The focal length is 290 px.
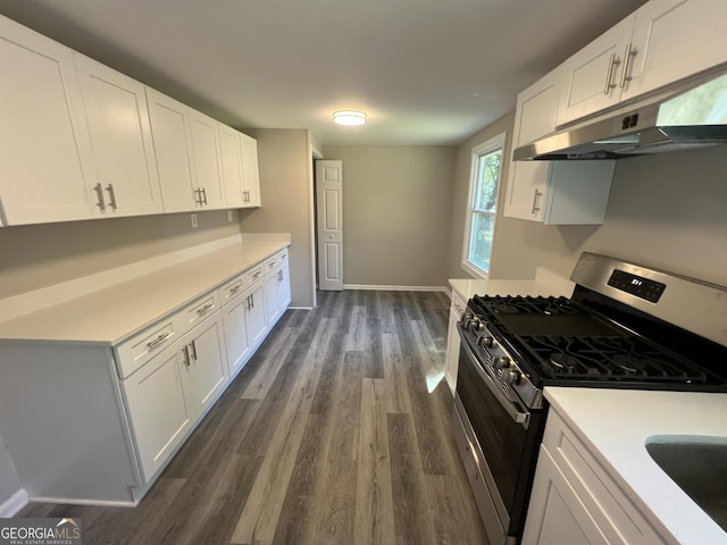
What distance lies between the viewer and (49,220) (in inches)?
52.3

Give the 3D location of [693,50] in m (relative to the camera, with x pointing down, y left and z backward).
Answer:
(-0.66, -0.98, -0.88)

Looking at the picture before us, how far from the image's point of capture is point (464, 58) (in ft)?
5.57

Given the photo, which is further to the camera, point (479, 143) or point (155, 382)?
point (479, 143)

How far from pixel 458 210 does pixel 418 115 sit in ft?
6.26

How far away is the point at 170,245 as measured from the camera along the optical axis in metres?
2.57

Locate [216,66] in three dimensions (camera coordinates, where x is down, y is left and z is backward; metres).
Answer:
(-1.29, 0.92, -1.85)

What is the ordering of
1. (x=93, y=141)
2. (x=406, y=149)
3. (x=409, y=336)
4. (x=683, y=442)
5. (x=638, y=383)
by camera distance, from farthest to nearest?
(x=406, y=149)
(x=409, y=336)
(x=93, y=141)
(x=638, y=383)
(x=683, y=442)

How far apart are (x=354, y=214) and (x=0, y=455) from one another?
13.9ft

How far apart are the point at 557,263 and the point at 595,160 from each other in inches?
28.0

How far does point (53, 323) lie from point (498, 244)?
3305 millimetres

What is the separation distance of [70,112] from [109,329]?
3.45ft

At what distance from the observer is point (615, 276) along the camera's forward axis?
1.45 meters

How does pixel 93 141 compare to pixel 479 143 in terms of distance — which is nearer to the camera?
pixel 93 141

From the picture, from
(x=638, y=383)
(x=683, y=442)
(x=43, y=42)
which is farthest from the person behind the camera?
(x=43, y=42)

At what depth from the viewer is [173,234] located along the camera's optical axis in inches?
102

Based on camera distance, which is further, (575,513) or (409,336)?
(409,336)

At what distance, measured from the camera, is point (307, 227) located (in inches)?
153

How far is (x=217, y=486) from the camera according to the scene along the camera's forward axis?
5.33 ft

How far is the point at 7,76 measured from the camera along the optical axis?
1.16 metres

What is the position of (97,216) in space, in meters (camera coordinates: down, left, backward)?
(-0.30, 1.41, -1.56)

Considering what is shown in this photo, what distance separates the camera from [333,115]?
2902mm

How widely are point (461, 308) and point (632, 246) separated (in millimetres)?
939
